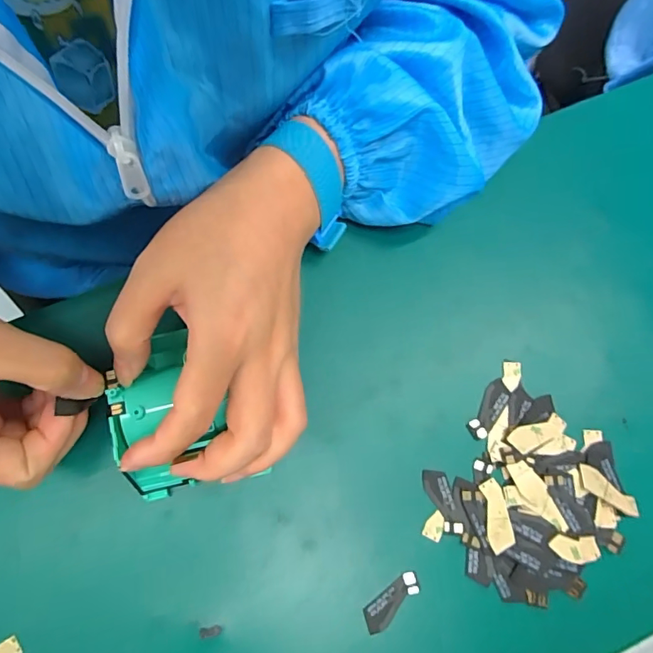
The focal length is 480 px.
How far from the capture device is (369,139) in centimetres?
25.3

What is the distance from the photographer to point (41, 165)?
0.631 feet

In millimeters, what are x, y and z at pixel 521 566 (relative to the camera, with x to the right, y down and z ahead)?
(104, 130, 264)

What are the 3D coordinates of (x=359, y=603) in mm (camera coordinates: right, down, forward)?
(17, 148, 249)

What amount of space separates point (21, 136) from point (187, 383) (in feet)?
0.395

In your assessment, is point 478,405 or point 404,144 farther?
point 478,405

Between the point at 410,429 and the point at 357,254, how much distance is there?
113 mm

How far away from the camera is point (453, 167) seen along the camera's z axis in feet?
0.870

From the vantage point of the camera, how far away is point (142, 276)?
0.682 feet

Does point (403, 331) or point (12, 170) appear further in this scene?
point (403, 331)

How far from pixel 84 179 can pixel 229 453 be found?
0.443 feet

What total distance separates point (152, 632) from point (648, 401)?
0.386 m

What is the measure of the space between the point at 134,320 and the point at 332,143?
5.27 inches

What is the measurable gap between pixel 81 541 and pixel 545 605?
0.826ft

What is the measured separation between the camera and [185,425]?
0.656 ft

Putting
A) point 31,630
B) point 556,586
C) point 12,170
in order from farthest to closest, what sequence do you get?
1. point 556,586
2. point 31,630
3. point 12,170

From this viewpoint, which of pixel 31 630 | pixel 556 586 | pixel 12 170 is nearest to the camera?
pixel 12 170

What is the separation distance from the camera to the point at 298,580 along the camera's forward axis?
0.809 ft

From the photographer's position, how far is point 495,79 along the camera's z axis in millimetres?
281

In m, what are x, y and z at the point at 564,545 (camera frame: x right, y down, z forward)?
(0.126, 0.118, 0.267)

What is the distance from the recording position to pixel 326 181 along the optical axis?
262 mm

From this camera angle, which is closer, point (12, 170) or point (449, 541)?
point (12, 170)

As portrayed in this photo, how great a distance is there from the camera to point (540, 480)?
27.6 cm
